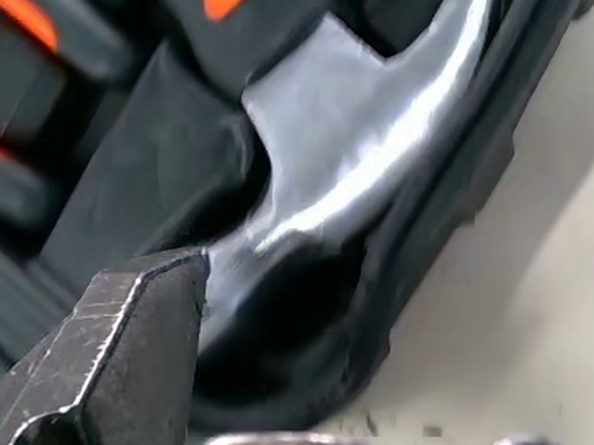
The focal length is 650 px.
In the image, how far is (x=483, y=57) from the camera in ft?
0.328

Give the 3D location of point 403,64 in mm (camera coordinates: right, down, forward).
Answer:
(18, -26, 107)

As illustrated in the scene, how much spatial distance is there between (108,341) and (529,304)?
0.081 m

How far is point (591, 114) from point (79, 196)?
108 mm

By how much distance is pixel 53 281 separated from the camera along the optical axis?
14.0cm

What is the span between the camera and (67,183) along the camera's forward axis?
0.154 meters

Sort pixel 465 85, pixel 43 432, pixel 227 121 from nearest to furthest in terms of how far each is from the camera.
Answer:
pixel 43 432 → pixel 465 85 → pixel 227 121

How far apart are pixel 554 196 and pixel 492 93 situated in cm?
3.2

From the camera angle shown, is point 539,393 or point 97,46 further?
point 97,46

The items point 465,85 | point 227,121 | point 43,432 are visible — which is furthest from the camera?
point 227,121

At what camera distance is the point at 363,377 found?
10.8cm

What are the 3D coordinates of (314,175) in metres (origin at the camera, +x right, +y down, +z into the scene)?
(0.003, -0.008, 0.113)

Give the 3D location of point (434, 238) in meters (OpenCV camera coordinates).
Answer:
(0.023, 0.003, 0.105)

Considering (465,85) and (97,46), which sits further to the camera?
(97,46)

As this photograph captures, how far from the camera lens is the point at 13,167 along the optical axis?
153mm

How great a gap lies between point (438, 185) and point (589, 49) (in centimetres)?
5.1

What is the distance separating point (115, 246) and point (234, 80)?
4.4 cm

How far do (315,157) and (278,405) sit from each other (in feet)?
0.144

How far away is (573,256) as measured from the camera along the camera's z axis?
0.384 ft

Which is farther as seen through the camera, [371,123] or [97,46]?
[97,46]

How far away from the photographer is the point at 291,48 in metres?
0.119

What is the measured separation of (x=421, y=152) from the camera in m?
0.102

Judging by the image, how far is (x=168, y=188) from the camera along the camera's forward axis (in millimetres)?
133
